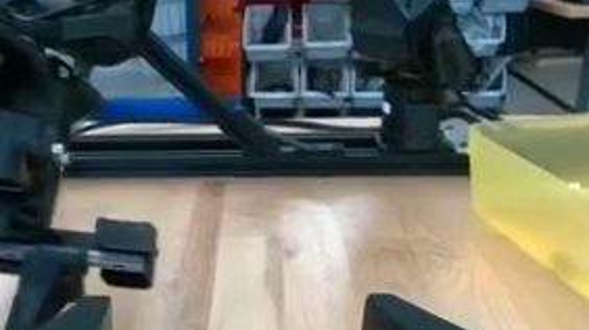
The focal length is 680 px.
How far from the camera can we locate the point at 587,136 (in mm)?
615

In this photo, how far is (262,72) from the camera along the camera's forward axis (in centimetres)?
245.8

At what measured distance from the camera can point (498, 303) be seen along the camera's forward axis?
444mm

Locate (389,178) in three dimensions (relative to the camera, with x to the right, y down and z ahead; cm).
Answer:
(8.3, 1.3, 64.5)

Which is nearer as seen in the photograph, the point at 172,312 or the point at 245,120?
the point at 172,312

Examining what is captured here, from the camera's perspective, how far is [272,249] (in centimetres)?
50.5

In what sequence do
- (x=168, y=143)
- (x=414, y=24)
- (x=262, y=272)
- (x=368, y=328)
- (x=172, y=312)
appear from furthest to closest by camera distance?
(x=168, y=143), (x=414, y=24), (x=262, y=272), (x=172, y=312), (x=368, y=328)

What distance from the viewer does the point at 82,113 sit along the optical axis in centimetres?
41.0

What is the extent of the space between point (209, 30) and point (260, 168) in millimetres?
2044

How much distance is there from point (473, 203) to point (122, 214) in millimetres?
291

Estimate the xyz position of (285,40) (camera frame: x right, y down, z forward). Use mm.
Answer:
(-45, -435, 2450)

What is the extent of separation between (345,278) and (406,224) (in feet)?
0.34

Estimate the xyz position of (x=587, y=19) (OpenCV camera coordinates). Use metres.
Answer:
(0.931, -0.466, 2.432)

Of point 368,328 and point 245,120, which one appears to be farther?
point 245,120

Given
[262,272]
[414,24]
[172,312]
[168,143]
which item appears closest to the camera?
[172,312]

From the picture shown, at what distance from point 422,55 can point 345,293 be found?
9.94 inches

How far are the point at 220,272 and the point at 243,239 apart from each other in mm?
56

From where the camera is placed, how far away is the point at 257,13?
2.48 m

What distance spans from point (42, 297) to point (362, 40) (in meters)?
0.39

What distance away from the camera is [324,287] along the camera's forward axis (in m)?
0.46

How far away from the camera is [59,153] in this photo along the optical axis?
13.88 inches

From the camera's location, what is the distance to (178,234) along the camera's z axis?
0.52 m
